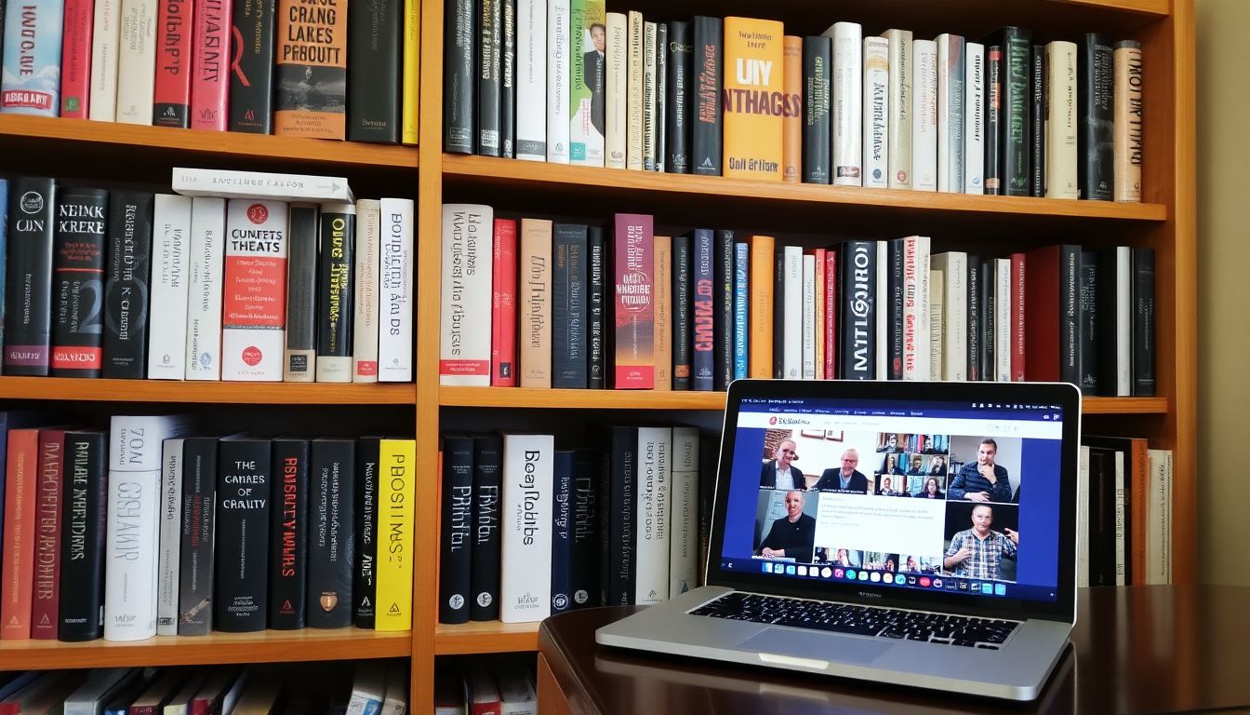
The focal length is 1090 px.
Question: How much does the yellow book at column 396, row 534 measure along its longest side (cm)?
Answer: 20.2 cm

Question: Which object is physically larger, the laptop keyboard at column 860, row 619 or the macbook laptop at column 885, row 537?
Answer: the macbook laptop

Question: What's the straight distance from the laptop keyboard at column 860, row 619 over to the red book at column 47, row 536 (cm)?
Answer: 80.4 cm

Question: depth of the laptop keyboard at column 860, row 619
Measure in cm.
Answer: 90.0 cm

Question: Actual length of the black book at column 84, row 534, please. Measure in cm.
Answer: 21.3 cm

